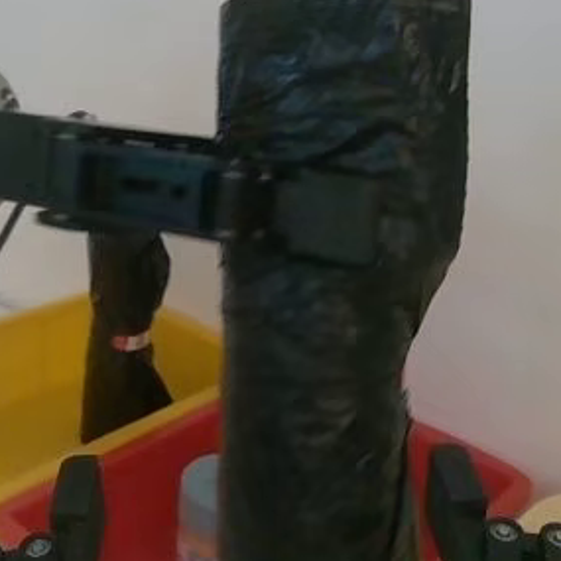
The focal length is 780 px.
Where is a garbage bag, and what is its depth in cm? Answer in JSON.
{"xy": [341, 67], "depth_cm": 15.4}
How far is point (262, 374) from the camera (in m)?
0.17
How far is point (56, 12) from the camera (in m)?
0.62
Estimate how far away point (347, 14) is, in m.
0.15
